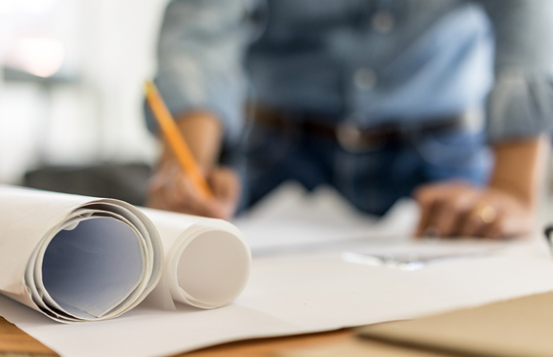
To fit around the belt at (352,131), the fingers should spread 4 centimeters.
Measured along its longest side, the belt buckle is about 7 centimeters.
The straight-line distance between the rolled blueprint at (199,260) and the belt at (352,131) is 60 centimeters.
